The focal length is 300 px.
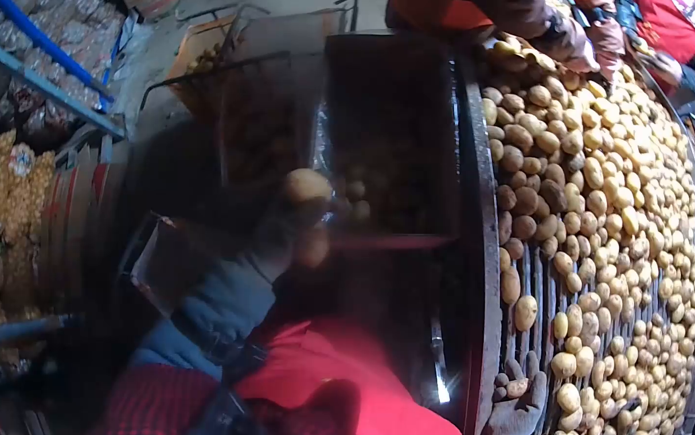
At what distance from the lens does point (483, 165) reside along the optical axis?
1.467 ft

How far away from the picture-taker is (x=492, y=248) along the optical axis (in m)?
0.41

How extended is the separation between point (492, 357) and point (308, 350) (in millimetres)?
279

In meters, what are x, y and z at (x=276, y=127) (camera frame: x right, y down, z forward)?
(-0.184, -0.235, 0.741)

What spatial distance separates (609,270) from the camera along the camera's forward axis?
1.386 feet

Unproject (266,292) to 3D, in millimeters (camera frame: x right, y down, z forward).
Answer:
(-103, 92, 361)

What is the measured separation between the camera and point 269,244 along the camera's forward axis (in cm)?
35.5

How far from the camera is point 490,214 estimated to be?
0.43 metres

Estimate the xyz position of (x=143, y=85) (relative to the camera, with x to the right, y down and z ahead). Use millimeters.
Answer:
(-1212, -813, 1357)

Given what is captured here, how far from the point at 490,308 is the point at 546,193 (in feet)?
0.79

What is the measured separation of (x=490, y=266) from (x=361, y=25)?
1.77 metres

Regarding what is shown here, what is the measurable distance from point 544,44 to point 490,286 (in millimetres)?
465

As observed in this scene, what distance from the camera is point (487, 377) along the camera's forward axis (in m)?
0.37

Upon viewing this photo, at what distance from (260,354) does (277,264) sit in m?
0.12

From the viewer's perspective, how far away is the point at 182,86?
2.327ft

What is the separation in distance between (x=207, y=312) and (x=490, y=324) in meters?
0.38

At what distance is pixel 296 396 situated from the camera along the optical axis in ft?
0.89

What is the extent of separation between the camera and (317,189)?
0.36m
